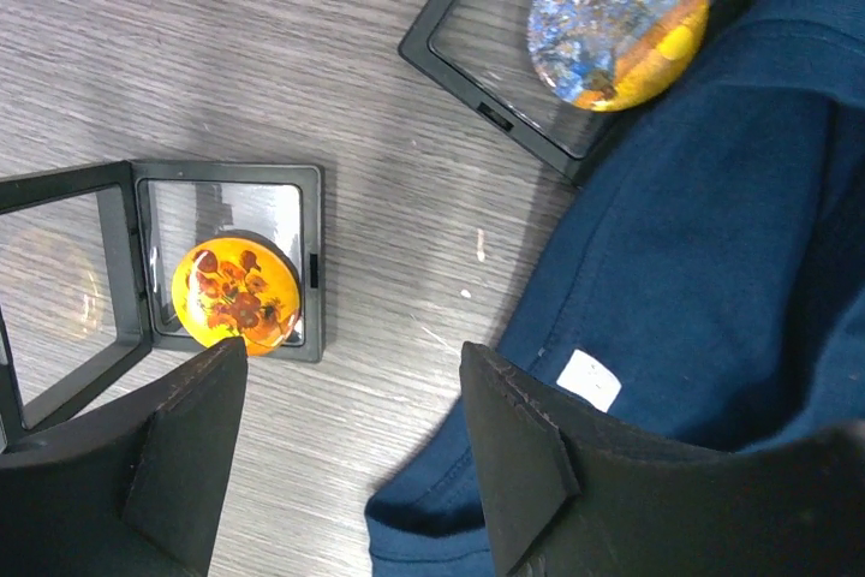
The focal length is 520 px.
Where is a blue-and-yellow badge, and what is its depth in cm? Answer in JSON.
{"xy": [620, 48], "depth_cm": 13.4}
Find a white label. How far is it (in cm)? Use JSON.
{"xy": [588, 379], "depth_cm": 17.4}
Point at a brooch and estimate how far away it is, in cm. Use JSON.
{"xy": [236, 295], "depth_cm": 17.4}
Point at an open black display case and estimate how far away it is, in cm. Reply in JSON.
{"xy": [314, 271], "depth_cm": 17.7}
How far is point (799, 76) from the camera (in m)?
0.115
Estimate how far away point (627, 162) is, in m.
0.138
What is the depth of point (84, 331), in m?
0.207
